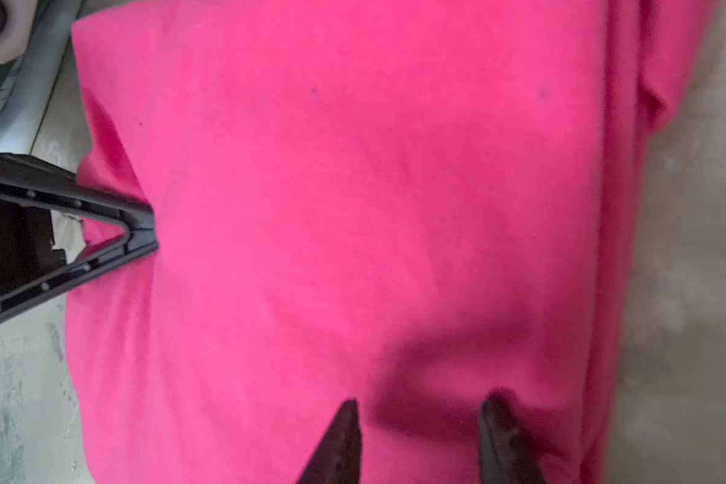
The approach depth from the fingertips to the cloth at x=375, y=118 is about 3.7 cm.
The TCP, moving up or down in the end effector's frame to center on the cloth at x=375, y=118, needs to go 5.8 cm up.
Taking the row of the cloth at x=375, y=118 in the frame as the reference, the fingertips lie below it.
